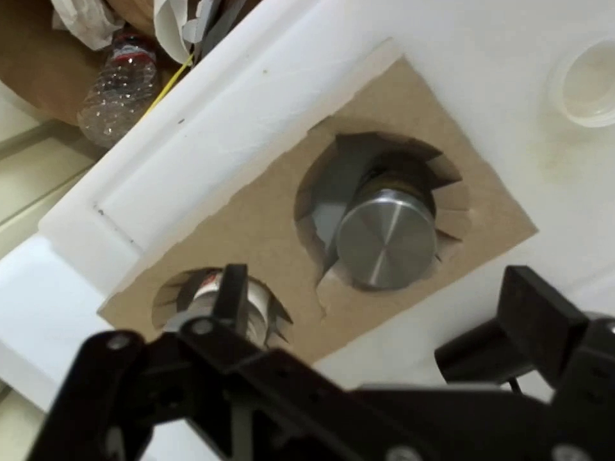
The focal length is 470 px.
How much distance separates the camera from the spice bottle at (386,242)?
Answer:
Approximately 207 mm
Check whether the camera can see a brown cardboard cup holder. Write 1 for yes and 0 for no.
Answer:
1
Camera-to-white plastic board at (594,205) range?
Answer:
Approximately 298 mm
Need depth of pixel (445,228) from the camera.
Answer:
Approximately 229 mm
